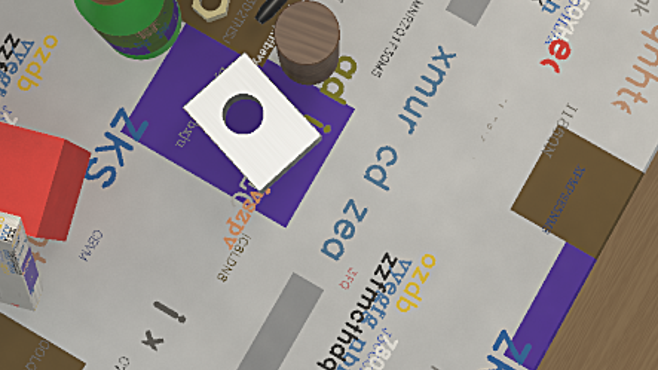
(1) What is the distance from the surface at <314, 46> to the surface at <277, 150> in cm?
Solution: 7.1
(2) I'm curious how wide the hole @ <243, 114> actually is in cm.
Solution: 2.3
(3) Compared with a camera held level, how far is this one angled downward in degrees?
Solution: 86
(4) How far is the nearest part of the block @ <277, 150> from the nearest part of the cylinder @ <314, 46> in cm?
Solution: 1.0
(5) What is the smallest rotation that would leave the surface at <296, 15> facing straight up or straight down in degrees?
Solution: 0
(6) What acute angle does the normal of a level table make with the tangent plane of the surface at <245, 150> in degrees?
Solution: 90
